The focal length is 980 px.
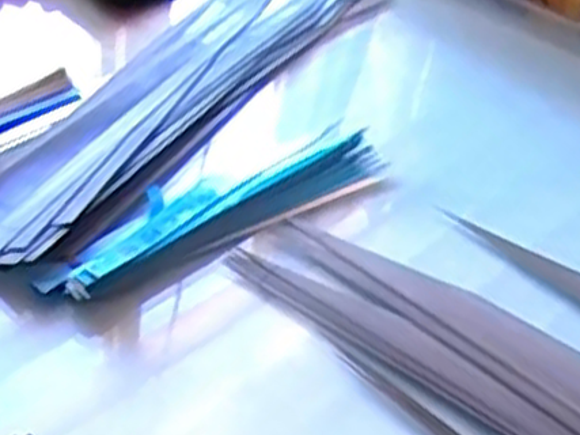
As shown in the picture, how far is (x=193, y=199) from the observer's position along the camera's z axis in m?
1.019

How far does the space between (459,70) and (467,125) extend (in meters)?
0.164

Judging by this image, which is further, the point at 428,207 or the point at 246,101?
the point at 246,101

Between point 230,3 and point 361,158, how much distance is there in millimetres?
461

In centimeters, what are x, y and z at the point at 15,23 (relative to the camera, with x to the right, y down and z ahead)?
(-41.1, -29.1, 144.8)

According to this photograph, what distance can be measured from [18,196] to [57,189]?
4.4 cm

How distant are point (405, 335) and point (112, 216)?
31.0 cm

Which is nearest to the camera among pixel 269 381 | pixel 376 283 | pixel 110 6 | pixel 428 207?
pixel 269 381

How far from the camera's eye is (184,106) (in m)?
1.178

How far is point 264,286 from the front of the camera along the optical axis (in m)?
0.924

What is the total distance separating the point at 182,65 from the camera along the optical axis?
124.9 cm

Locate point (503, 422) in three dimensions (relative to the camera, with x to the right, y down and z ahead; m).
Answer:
(0.181, 0.175, 0.856)

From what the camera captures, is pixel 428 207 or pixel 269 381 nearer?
pixel 269 381

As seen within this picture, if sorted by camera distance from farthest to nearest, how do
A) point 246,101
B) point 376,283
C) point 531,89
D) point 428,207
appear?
1. point 531,89
2. point 246,101
3. point 428,207
4. point 376,283

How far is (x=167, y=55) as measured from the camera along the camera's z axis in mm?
1271

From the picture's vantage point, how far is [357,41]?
1376 mm

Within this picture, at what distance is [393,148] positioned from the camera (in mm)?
1145

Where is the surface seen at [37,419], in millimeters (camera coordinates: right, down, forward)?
(-215, 172, 819)

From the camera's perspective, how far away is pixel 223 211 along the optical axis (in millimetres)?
1005

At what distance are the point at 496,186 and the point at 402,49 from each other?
300mm

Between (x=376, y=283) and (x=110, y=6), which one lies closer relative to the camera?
(x=376, y=283)

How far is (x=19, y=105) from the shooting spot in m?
1.129

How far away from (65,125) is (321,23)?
50.3 cm
